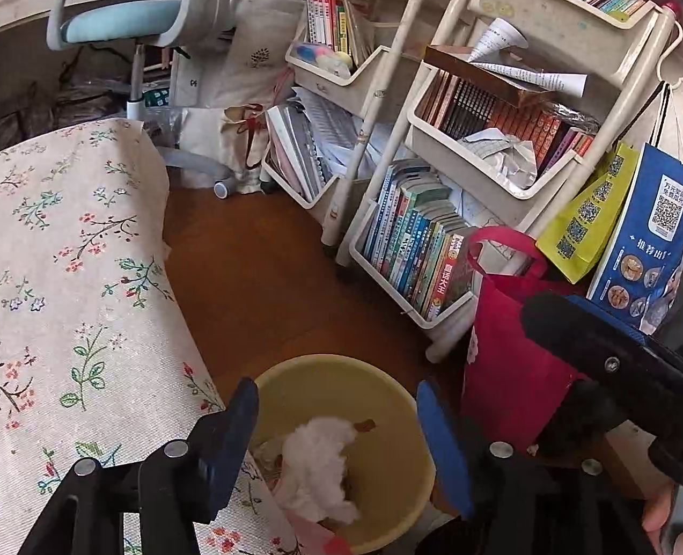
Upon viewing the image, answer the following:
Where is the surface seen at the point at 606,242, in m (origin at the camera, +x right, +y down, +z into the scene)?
(0.342, -0.052, 0.325)

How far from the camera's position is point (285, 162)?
0.790 m

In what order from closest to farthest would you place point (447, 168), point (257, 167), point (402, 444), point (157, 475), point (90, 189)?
point (157, 475)
point (90, 189)
point (402, 444)
point (447, 168)
point (257, 167)

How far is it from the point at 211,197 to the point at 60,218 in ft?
2.584

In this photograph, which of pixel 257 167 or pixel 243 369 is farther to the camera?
pixel 257 167

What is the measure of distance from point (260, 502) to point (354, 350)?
0.594m

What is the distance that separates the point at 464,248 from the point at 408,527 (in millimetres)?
518

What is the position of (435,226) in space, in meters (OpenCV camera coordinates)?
(0.189, -0.105, 0.647)

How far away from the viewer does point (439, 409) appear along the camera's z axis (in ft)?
0.307

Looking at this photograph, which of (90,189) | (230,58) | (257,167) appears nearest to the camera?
(90,189)

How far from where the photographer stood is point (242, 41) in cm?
61.9

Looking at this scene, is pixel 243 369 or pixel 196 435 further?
pixel 243 369

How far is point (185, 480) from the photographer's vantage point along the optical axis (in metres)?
0.064

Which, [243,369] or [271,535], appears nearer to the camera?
[271,535]

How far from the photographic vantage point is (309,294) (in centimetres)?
75.7

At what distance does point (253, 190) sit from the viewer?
3.142ft

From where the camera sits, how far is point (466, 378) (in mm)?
548

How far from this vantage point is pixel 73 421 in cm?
9.1

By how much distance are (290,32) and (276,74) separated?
125 millimetres

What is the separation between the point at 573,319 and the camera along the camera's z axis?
0.091 meters

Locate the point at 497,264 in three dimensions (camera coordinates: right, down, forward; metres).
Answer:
(0.331, -0.032, 0.651)

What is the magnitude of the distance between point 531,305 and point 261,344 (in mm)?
589

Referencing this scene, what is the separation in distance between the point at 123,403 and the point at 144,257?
85mm
